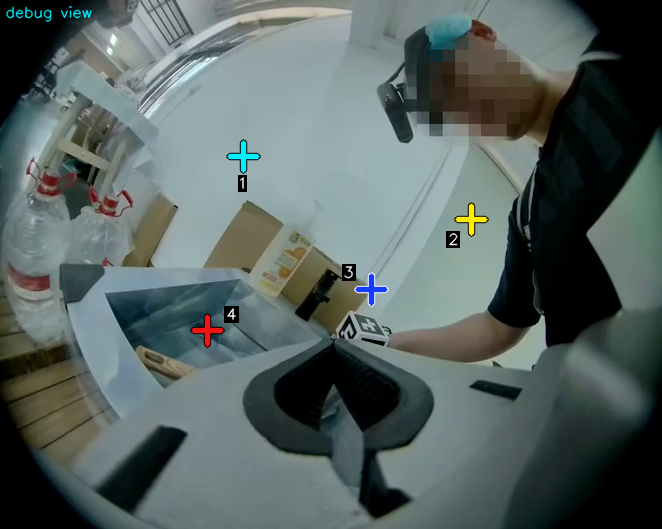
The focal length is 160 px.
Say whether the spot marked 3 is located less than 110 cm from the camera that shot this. Yes.
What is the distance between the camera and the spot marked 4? Roughly 30.8 cm.
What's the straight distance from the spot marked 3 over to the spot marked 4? Roughly 52.4 cm.
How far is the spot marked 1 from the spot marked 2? Roughly 140.1 cm.
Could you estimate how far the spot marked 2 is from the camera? Roughly 82.5 cm.
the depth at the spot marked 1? Roughly 60.1 cm.
